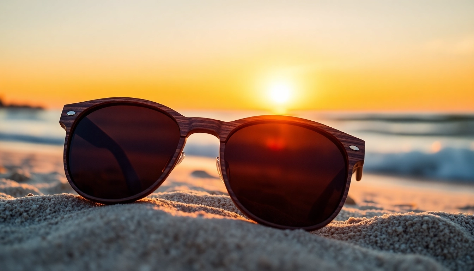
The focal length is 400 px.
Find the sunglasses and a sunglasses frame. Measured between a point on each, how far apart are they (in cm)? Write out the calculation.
Sunglasses: at (244, 162), depth ≈ 18.8 cm
Sunglasses frame: at (223, 137), depth ≈ 18.8 cm
Difference across the image ≈ 1.5 cm
Depth difference = 18.8 - 18.8 = 0.0 cm
Distance = √(difference across the image² + depth difference²) = √(1.5² + 0.0²) = 1.5 cm
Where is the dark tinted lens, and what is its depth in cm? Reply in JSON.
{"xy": [286, 173], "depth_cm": 18.6}
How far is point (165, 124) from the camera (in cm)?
19.5
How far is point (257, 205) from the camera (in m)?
0.180
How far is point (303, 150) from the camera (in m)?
0.187
